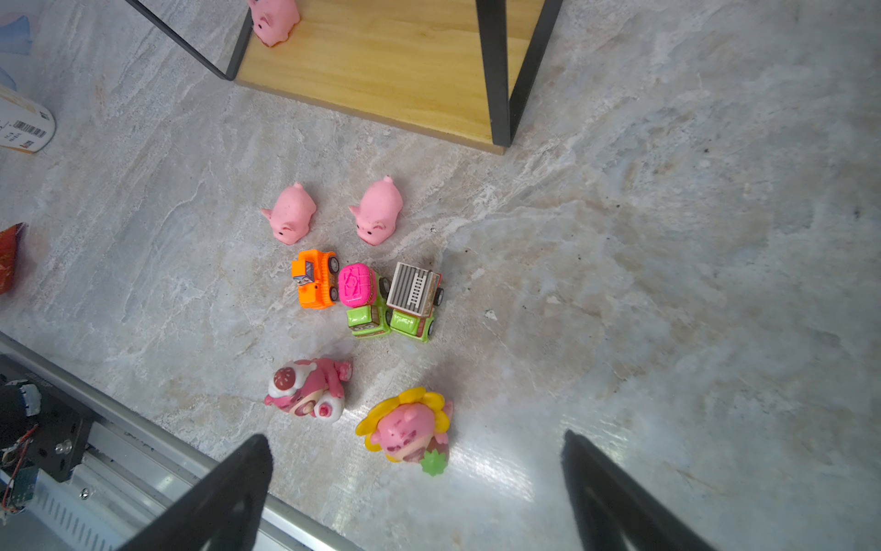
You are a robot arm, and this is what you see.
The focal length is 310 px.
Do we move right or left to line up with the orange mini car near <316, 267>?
left
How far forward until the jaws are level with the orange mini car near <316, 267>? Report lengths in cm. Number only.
15.9
